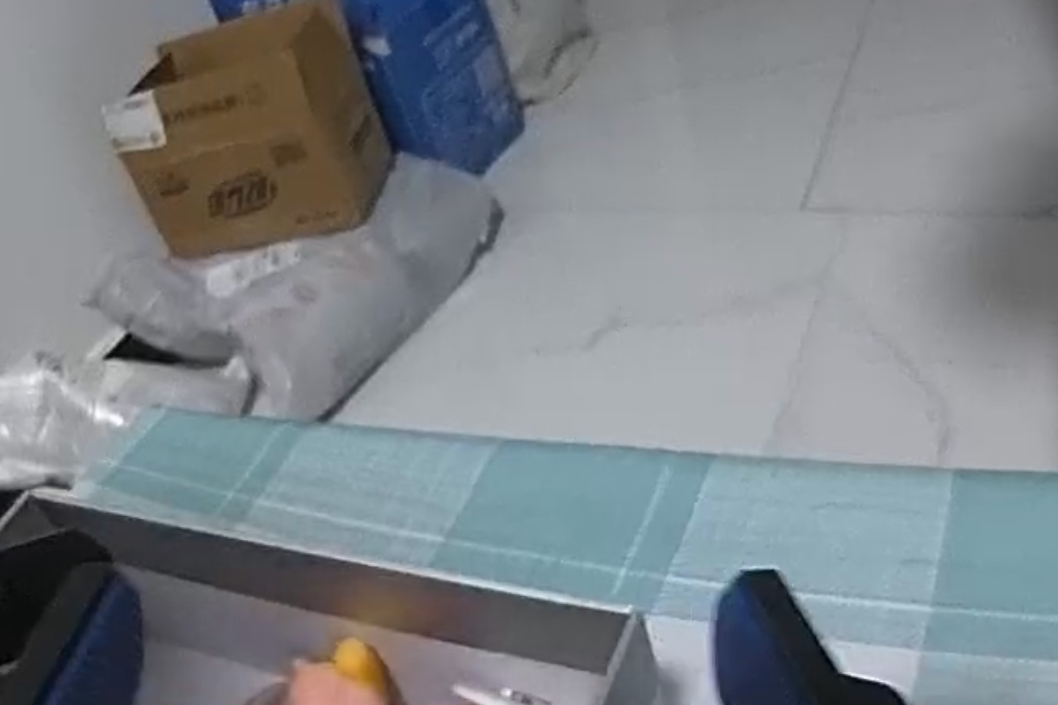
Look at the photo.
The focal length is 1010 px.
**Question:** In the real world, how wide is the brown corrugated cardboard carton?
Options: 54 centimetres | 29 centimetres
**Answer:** 29 centimetres

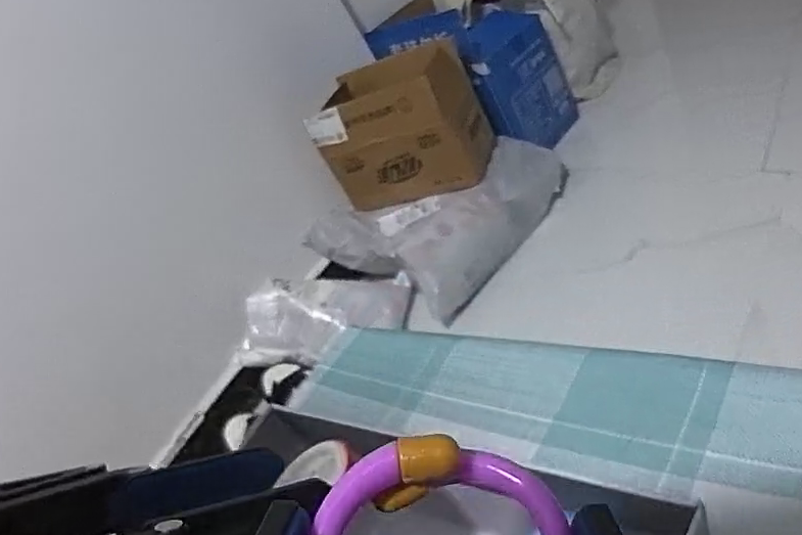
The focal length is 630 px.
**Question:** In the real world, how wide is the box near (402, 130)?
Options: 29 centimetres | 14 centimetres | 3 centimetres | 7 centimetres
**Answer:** 29 centimetres

